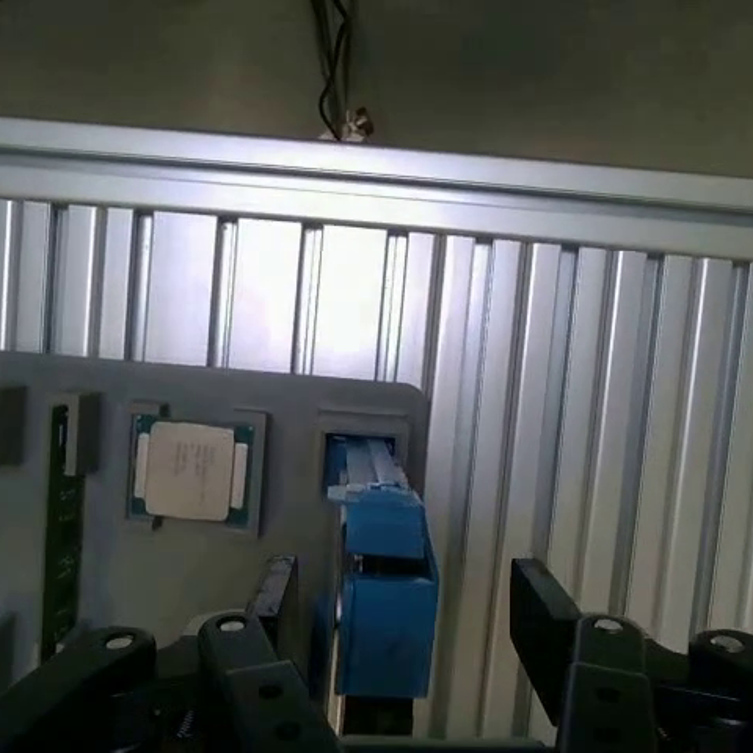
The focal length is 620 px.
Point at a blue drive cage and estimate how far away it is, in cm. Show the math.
Location: (388, 584)
Endpoints: (341, 568), (435, 564)
Apparent size = sqrt((435 - 341)^2 + (568 - 564)^2) = 94 px
Real size ≈ 2.1 cm
Distance = focal length * real size / apparent size = 620 * 2.1 / 94 = 13.9 cm
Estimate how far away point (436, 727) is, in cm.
29.5
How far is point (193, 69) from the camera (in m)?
1.080
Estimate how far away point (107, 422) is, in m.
0.282
